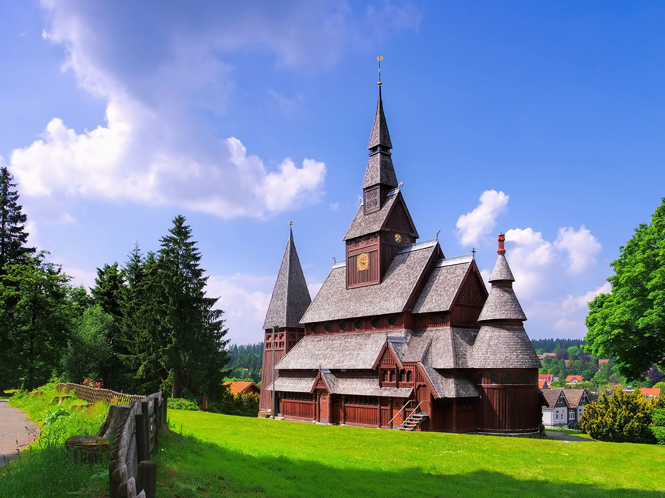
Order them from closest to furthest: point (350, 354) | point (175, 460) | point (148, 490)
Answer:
point (148, 490) < point (175, 460) < point (350, 354)

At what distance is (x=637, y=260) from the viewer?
1225 inches

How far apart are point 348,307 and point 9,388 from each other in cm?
3247

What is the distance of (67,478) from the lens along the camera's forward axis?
8141mm

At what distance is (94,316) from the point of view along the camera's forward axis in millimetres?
49625

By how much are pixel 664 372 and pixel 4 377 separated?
5032 cm

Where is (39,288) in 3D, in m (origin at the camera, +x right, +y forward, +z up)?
(-23.90, 41.72, -3.19)

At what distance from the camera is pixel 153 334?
4400 centimetres

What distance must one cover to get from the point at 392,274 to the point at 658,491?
25899 mm

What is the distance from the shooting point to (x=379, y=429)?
30.1 meters

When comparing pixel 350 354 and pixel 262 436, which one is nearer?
pixel 262 436

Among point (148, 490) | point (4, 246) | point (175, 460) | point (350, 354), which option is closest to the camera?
point (148, 490)

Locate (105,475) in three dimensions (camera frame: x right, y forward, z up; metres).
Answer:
(-3.76, 8.46, -3.76)

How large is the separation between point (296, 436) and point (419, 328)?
54.4 feet

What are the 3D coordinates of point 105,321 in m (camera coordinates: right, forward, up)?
(-22.27, 50.06, -7.13)

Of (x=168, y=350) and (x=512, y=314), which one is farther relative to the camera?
(x=168, y=350)

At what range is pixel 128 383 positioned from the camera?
48.2 metres

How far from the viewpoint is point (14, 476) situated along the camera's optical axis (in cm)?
805

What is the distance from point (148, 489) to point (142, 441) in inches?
96.9

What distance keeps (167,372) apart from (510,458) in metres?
33.7

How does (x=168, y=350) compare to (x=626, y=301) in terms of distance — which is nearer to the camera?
(x=626, y=301)

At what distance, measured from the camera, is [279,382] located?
4444 cm

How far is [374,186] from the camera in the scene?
4488cm
